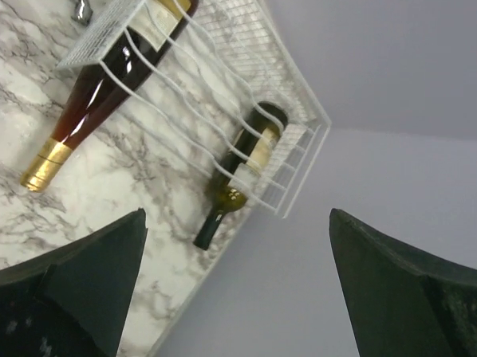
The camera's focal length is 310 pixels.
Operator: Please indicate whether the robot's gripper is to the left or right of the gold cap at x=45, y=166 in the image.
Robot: right
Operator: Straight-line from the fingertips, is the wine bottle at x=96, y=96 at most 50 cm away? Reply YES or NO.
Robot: YES
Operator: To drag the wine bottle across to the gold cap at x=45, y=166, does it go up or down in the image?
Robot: down
